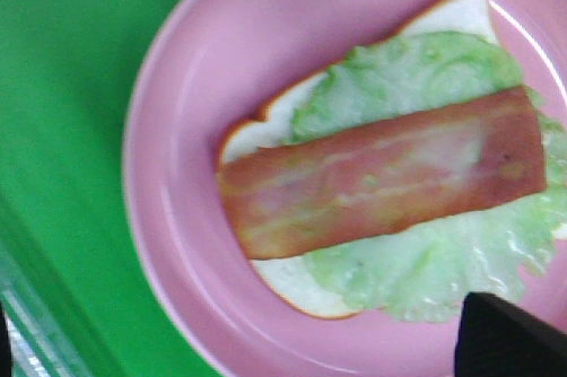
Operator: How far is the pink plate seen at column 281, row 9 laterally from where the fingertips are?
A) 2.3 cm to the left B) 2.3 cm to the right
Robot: B) 2.3 cm to the right
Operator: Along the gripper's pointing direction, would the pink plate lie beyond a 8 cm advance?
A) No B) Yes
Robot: B) Yes
